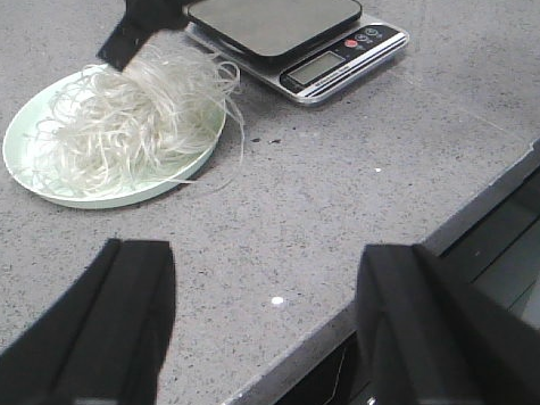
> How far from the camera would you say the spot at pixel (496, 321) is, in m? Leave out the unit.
0.08
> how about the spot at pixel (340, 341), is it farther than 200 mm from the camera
yes
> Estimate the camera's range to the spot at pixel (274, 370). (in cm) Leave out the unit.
34
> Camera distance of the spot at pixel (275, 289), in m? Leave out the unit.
0.37
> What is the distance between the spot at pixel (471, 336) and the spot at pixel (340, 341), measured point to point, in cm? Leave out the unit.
30
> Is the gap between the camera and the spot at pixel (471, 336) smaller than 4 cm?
no
